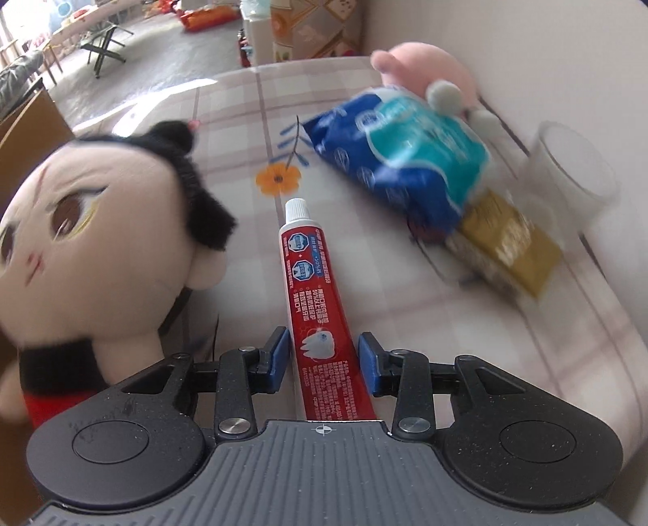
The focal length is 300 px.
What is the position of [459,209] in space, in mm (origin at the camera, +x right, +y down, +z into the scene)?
(86, -37, 179)

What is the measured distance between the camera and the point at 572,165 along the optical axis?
0.158m

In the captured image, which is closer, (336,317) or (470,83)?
(336,317)

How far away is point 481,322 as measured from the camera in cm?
17.1

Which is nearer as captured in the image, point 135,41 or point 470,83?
point 470,83

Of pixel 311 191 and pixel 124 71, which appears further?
pixel 124 71

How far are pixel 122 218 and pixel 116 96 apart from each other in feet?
5.224

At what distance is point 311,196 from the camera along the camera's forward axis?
21.8 cm

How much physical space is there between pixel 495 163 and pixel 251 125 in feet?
0.753

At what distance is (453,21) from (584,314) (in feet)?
1.268

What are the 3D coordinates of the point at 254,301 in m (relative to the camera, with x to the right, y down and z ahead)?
(-0.043, 0.021, 0.180)

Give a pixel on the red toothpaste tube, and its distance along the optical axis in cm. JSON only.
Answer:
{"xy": [314, 291], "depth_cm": 14.4}

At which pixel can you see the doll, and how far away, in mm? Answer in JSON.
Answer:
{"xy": [97, 234], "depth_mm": 91}

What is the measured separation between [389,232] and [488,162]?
0.295 feet

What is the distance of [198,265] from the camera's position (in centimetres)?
13.2

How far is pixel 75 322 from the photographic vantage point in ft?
0.285

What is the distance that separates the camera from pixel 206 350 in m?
0.164

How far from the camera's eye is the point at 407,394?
0.073 m

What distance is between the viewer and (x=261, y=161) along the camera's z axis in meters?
0.235

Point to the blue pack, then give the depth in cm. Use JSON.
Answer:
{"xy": [397, 162], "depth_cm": 18.3}
